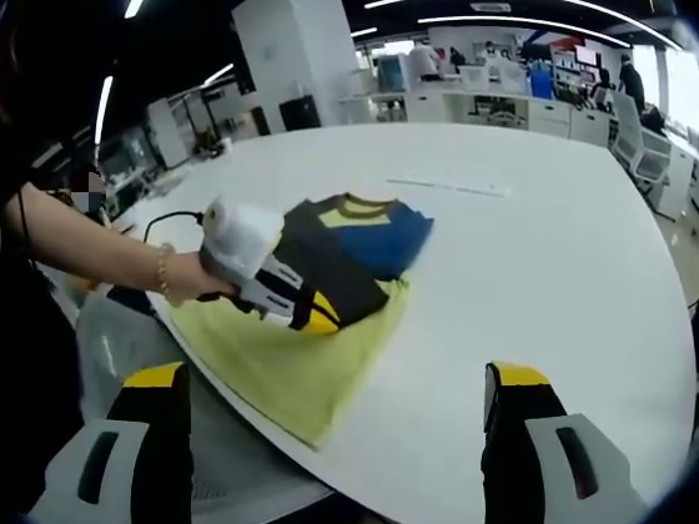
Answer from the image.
the depth at the spot at 436,40?
14.2 feet
Compare the spot at 368,51 with the round white worktop @ 541,263: which one is closer to the camera?
The round white worktop @ 541,263
Nearer to camera: the spot at 236,260, or the spot at 343,35?
The spot at 236,260
Depth to the spot at 260,55, please.
8.0 feet
How far is the spot at 154,261 from where the picture was taken?
0.8 feet
From where this photo was taken, how far away is the spot at 162,190?
4.0 feet
Find the distance between the spot at 436,40 and the spot at 162,190.
21.4 feet
